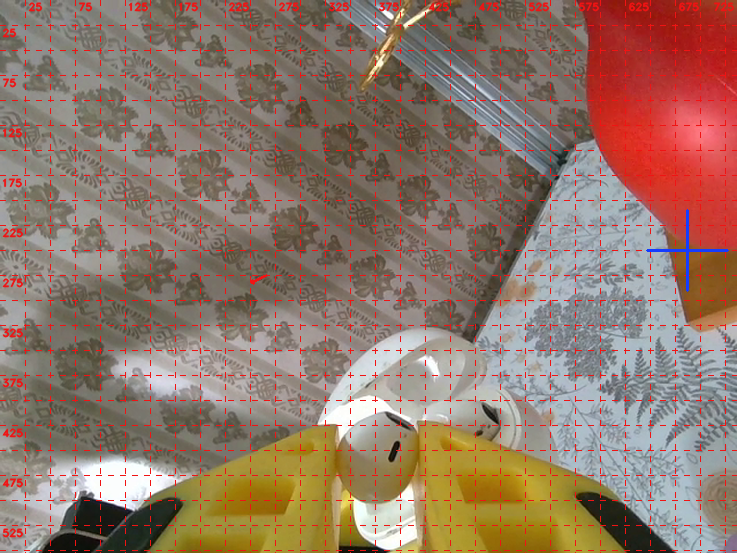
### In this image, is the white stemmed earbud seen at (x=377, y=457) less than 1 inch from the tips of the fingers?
Yes.

